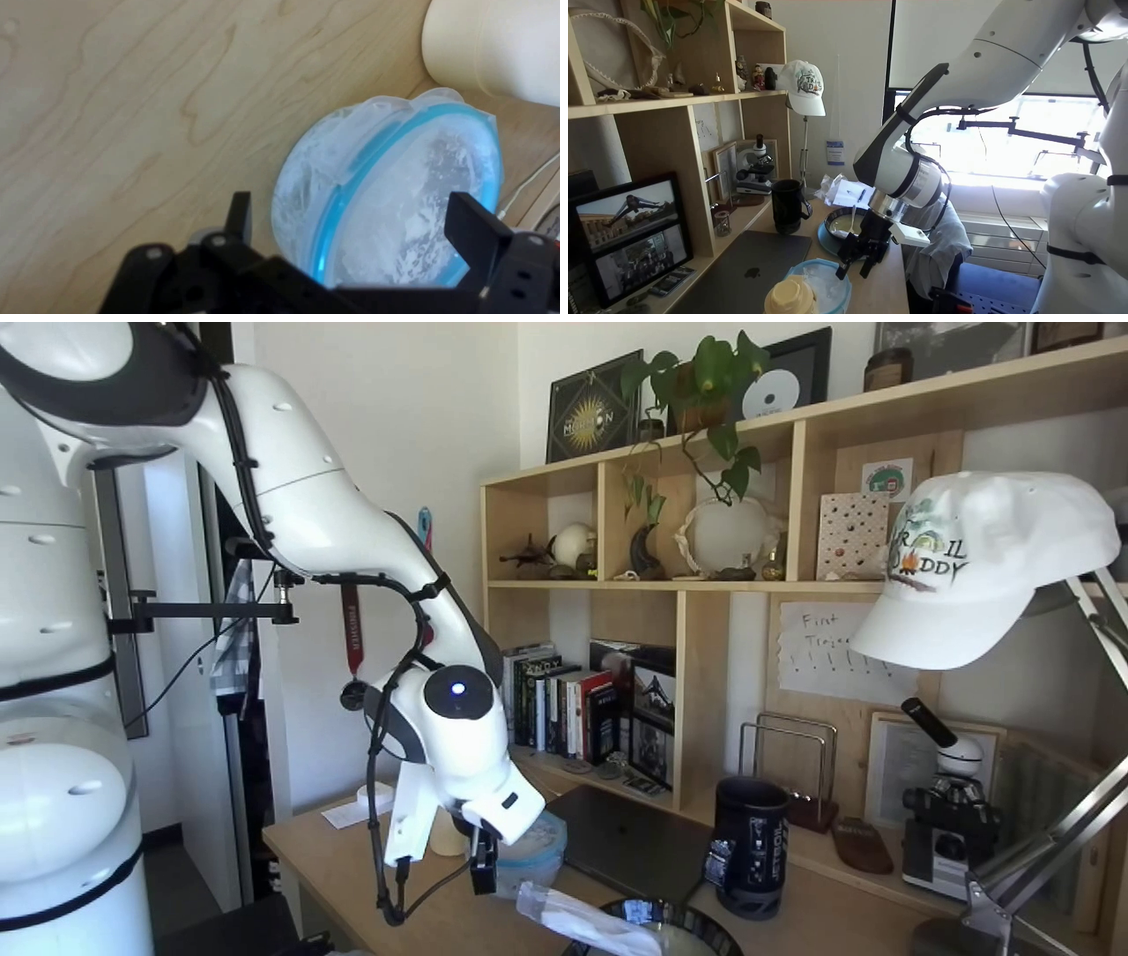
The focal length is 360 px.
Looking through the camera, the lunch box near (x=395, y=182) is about two hundred nine millimetres away.
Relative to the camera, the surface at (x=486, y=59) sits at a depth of two hundred fifty-one millimetres.
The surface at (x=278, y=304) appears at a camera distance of eighty-three millimetres.
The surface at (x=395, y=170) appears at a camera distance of two hundred six millimetres.
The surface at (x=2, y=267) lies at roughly one hundred eighty millimetres from the camera.
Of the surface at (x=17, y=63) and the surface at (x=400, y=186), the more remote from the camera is the surface at (x=400, y=186).
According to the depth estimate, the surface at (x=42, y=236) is one hundred eighty-six millimetres from the camera.
